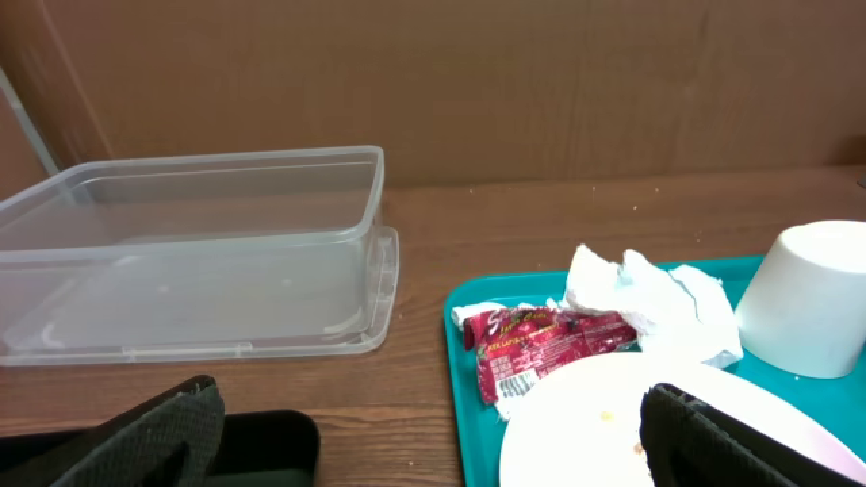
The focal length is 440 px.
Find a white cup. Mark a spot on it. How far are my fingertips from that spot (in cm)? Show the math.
Where the fingertips would meet: at (431, 401), depth ≈ 9.5 cm
White cup: at (801, 309), depth ≈ 28.1 cm
Ahead = object depth - fingertip depth = 28.1 - 9.5 = 18.6 cm
Right of the fingertips ≈ 23.8 cm
Down from the fingertips ≈ 0.7 cm
Total distance = sqrt(ahead^2 + right^2 + down^2) = sqrt(18.6^2 + 23.8^2 + 0.7^2) = 30.2 cm
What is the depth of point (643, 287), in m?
0.339
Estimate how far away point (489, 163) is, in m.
0.608
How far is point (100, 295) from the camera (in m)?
0.321
